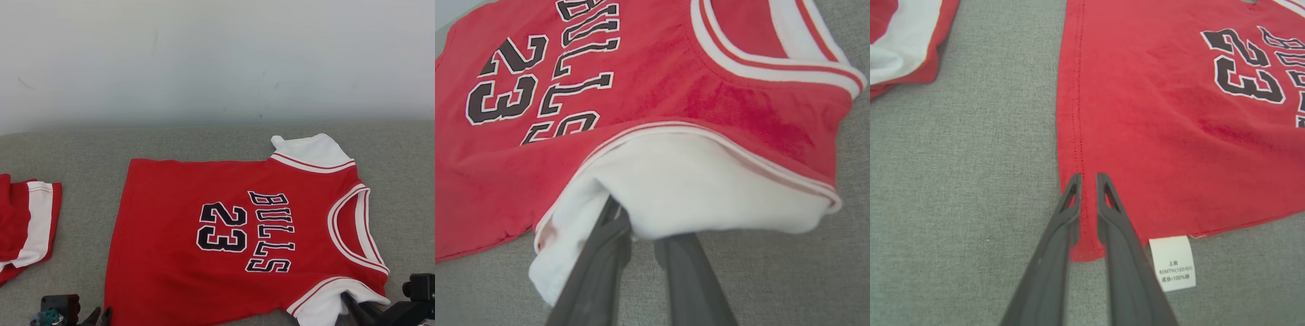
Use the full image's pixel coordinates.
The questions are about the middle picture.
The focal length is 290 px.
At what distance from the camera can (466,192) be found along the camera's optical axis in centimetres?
23.3

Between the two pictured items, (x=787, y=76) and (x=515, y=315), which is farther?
(x=515, y=315)

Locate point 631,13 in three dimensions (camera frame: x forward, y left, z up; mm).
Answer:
(207, 16, 112)

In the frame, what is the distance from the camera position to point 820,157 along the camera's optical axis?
12.8cm

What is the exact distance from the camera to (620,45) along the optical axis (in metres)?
0.20

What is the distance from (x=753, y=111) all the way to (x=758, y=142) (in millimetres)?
17

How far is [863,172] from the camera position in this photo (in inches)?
4.93

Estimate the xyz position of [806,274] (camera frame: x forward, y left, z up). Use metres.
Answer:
(0.128, -0.069, -0.050)

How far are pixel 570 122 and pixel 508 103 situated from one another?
0.254 feet

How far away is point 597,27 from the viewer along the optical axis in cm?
21.4

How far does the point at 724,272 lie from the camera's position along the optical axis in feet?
0.47

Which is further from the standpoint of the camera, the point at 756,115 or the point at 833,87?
the point at 756,115

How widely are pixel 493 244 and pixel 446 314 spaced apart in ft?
0.29

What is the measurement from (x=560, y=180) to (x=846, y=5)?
0.19 metres

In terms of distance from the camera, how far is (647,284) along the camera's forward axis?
15.7 cm

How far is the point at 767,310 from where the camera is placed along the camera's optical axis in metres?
0.13

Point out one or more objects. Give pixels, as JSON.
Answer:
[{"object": "white sleeve", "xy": [699, 189]}]

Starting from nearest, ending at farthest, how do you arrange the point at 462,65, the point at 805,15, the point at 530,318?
the point at 805,15 < the point at 530,318 < the point at 462,65
